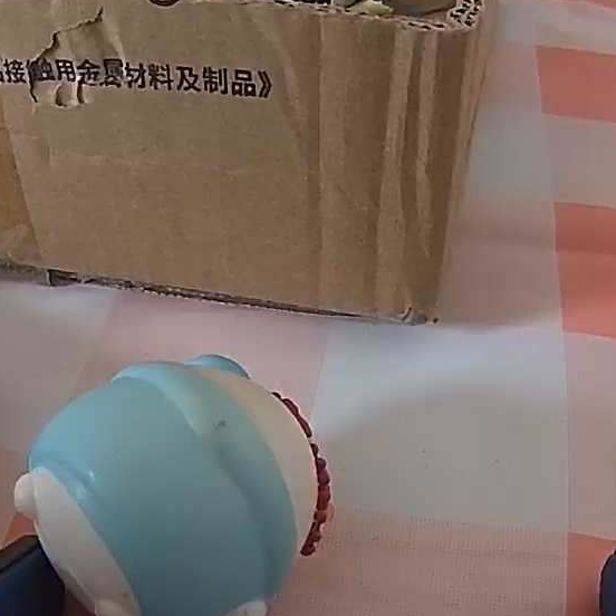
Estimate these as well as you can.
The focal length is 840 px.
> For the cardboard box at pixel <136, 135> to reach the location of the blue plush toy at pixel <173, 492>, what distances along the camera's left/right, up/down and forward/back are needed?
right by 2 centimeters, then down by 7 centimeters, then back by 5 centimeters
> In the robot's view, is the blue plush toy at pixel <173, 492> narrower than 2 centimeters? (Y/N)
N
